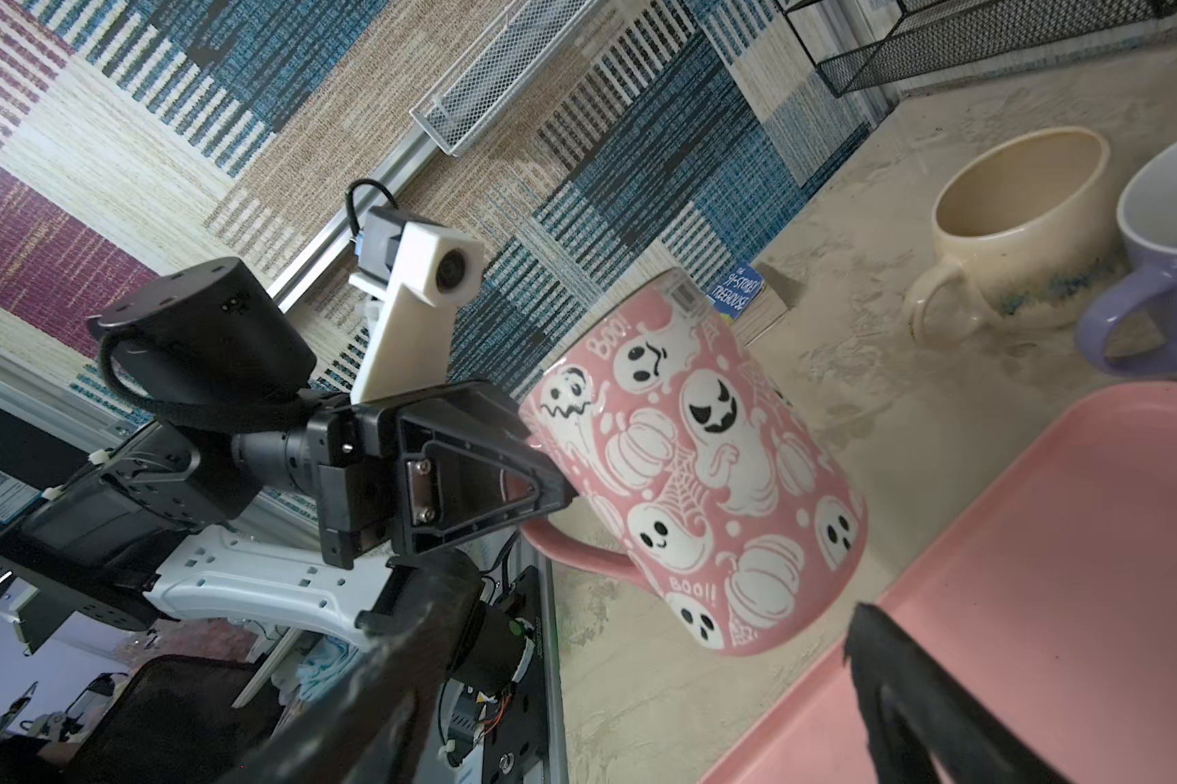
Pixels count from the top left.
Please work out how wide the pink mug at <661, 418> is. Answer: 11.4 centimeters
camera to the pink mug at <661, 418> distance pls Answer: 15.1 centimeters
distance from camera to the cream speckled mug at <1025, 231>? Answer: 24.3 centimeters
